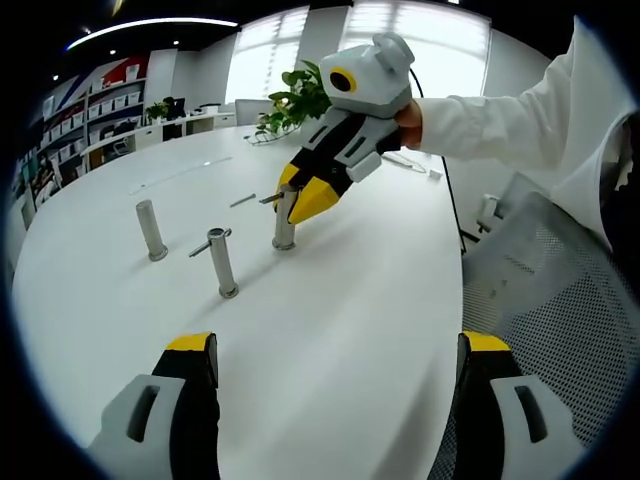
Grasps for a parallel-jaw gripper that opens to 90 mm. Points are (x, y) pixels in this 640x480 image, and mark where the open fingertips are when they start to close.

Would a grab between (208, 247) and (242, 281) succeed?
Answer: Yes

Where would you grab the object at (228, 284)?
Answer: [[185, 279], [244, 255]]

